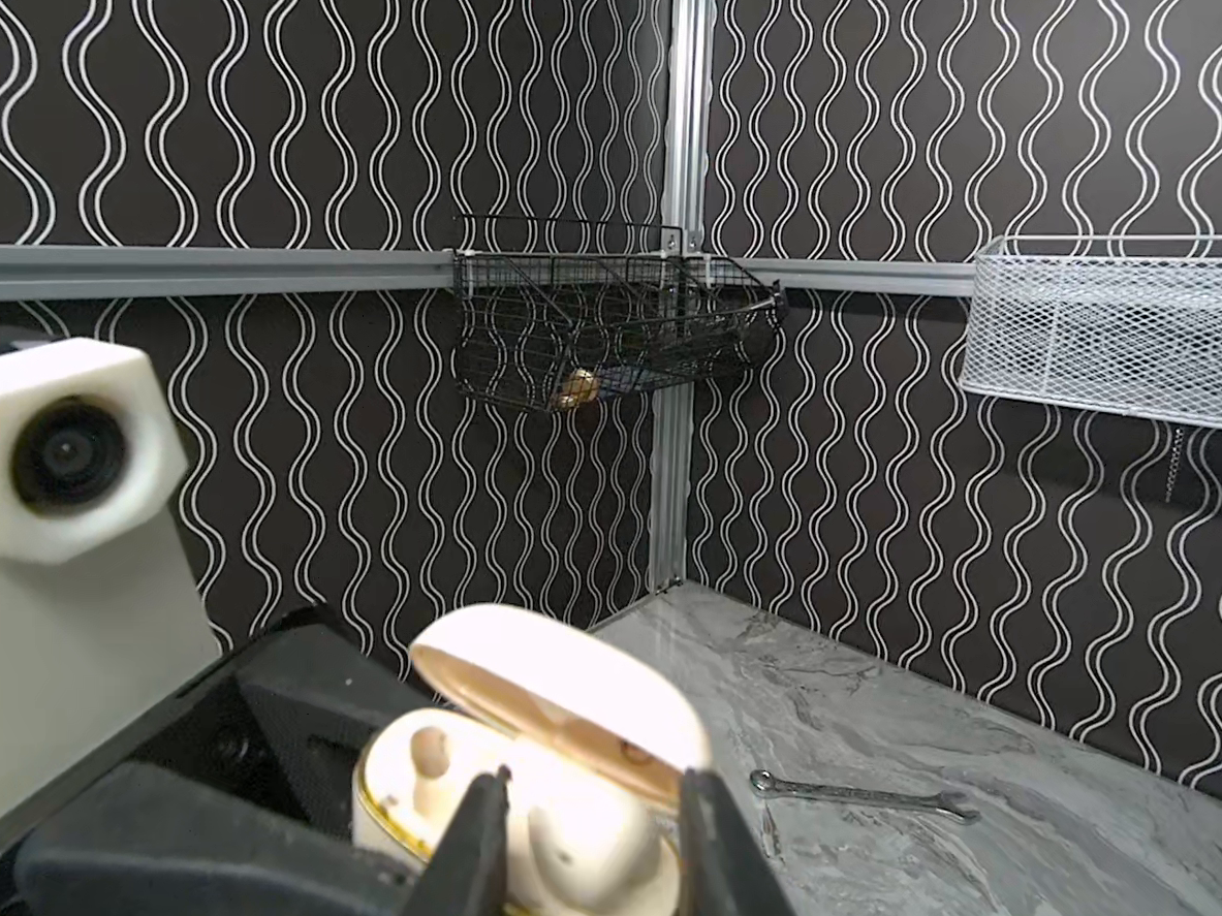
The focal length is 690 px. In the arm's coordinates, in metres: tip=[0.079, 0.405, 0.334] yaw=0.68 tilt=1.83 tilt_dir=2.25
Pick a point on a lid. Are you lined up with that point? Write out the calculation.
Lid: pixel (522, 671)
Going straight down, the gripper lands at: (585, 829)
Gap right in the image ≈ -0.010 m
Gap up in the image ≈ 0.018 m
Image right, in the arm's axes = (cos(yaw), sin(yaw)) = (cos(0.68), sin(0.68)) = (0.778, 0.629)
Image up, in the arm's axes = (-sin(yaw), cos(yaw)) = (-0.629, 0.778)
Move = gap right × image right + gap up × image up = -0.010 × (0.778, 0.629) + 0.018 × (-0.629, 0.778) = (-0.019, 0.008) m
New position = tip + move = (0.079, 0.405) + (-0.019, 0.008) = (0.060, 0.413) m
Distance to move = √((-0.019)² + 0.008²) = 0.021 m
Lined up (within 0.02 m)? 0.021 ≥ 0.02, so no
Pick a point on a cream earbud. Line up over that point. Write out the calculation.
Cream earbud: pixel (591, 830)
Going straight down, the gripper lands at: (585, 829)
Gap right in the image ≈ 0.001 m
Gap up in the image ≈ -0.002 m
Image right, in the arm's axes = (cos(yaw), sin(yaw)) = (cos(0.68), sin(0.68)) = (0.778, 0.629)
Image up, in the arm's axes = (-sin(yaw), cos(yaw)) = (-0.629, 0.778)
Move = gap right × image right + gap up × image up = 0.001 × (0.778, 0.629) + (-0.002) × (-0.629, 0.778) = (0.002, -0.001) m
New position = tip + move = (0.079, 0.405) + (0.002, -0.001) = (0.081, 0.404) m
Distance to move = √(0.002² + (-0.001)²) = 0.002 m
Lined up to begin with (within 0.02 m)? 0.002 < 0.02, so yes
